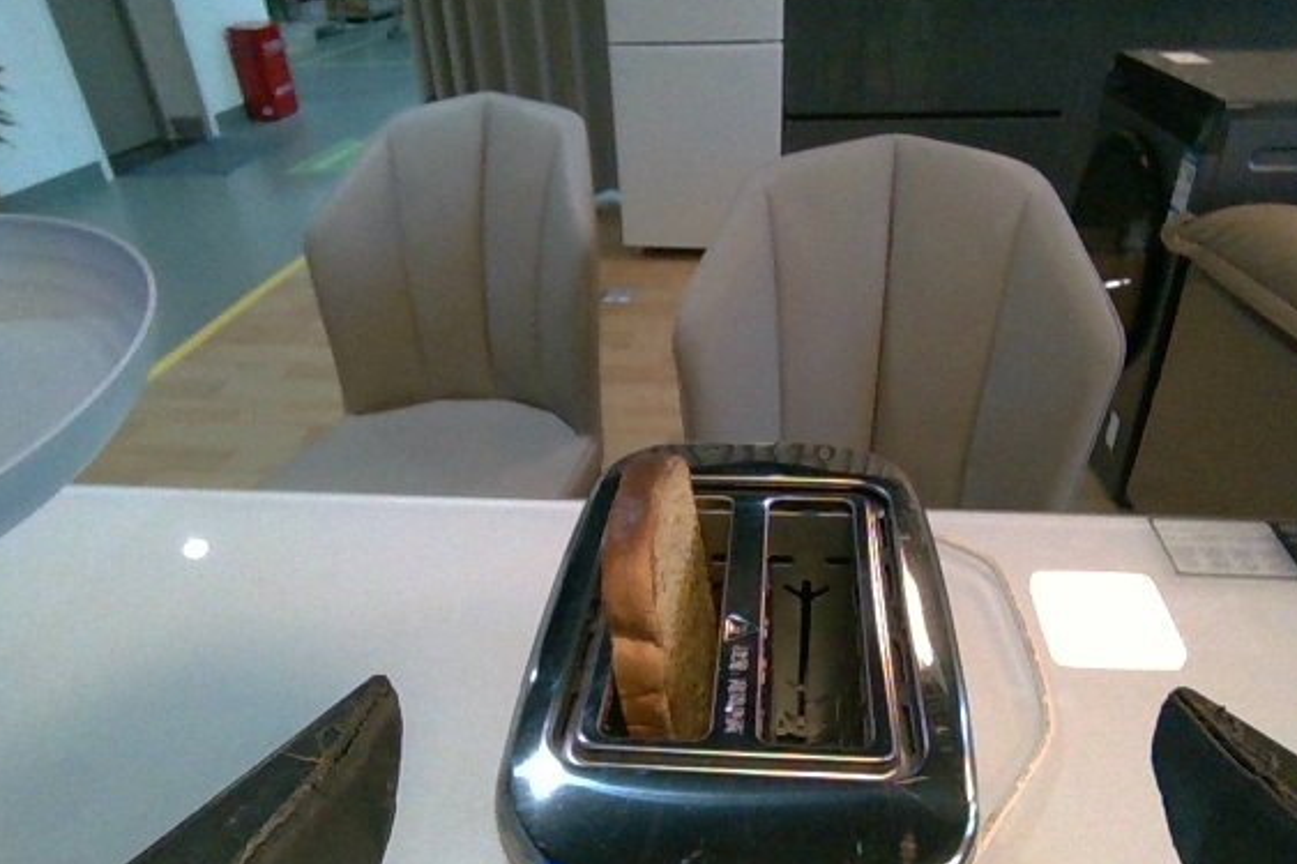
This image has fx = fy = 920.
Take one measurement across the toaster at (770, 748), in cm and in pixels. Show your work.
True span ≈ 15.0 cm
Opposite edges: (505, 748), (971, 748)
Apparent span = 971 - 505 = 466 px
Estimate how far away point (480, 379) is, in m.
1.526
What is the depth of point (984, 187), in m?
1.006
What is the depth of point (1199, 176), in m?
1.645
